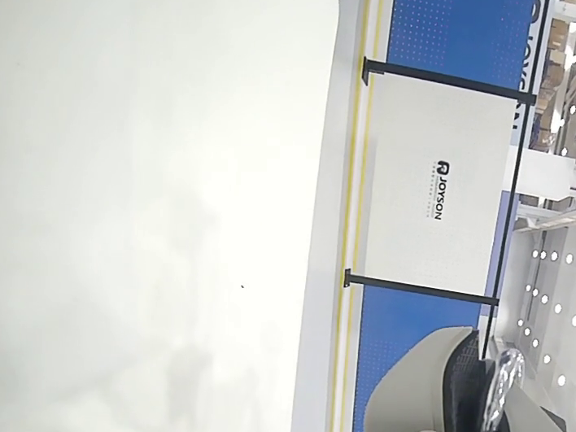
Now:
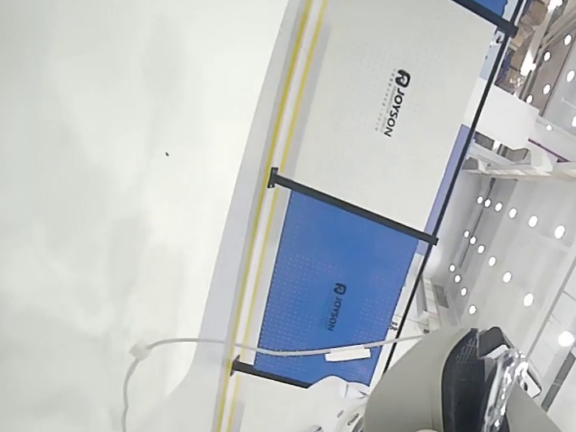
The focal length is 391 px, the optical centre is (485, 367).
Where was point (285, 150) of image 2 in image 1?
[354, 252]
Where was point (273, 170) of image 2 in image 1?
[347, 271]
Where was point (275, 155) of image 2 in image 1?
[347, 258]
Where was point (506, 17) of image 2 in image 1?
[524, 89]
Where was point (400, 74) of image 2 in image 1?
[440, 164]
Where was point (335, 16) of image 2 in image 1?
[378, 132]
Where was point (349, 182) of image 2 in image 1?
[411, 267]
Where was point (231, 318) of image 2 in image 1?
[327, 406]
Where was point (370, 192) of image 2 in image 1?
[431, 271]
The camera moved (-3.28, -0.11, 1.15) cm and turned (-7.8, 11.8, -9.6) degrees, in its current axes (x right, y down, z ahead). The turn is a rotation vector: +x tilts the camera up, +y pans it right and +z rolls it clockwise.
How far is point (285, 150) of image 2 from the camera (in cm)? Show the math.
Match in image 1: (354, 252)
Lens distortion: too large to triangulate
Depth by eye ≈ 240.2 cm
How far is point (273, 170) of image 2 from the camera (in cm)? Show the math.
Match in image 1: (347, 271)
Lens distortion: too large to triangulate
Depth by eye ≈ 245.5 cm
